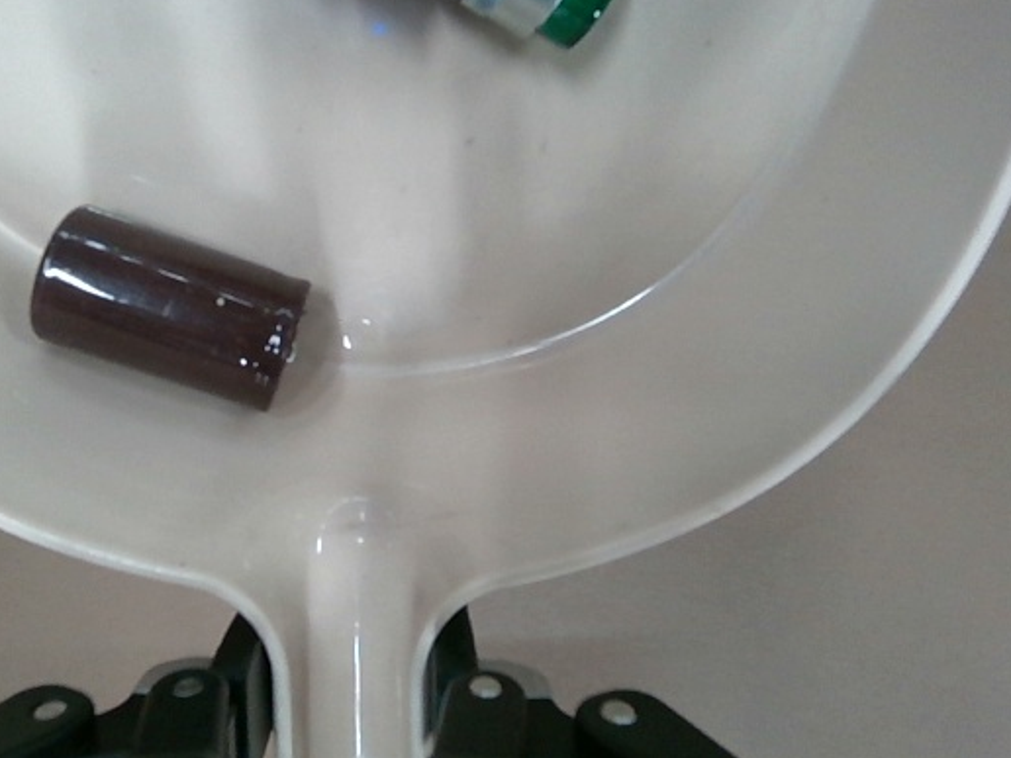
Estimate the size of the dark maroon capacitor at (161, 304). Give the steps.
Actual size ≈ 5.3 cm
Edges: (40, 264), (291, 348)
Apparent size = √((291 - 40)² + (348 - 264)²) = 265 px
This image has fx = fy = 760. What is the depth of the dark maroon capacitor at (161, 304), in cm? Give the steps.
Depth = focal length × actual size / apparent size = 760 × 5.3 / 265 = 15.2 cm
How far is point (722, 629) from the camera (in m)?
0.239
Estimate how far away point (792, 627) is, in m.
0.238
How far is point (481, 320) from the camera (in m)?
0.174
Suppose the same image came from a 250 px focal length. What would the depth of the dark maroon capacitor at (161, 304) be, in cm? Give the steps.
Depth = focal length × actual size / apparent size = 250 × 5.3 / 265 = 5.0 cm
